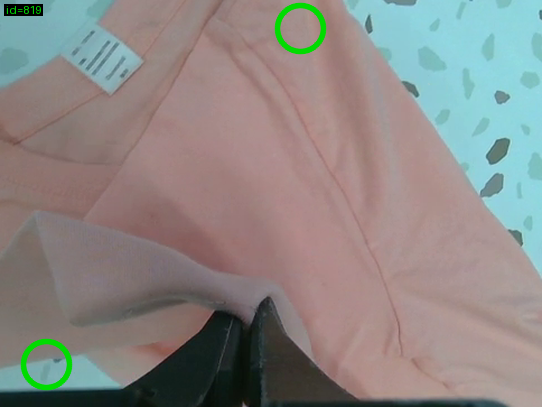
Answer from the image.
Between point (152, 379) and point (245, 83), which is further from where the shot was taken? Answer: point (245, 83)
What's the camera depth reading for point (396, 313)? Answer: ~11.0 inches
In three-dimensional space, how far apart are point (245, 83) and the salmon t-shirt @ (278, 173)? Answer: ~2.1 inches
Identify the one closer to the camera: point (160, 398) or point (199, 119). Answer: point (160, 398)
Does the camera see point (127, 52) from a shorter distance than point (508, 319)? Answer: yes
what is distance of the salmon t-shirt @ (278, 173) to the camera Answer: ~10.2 inches
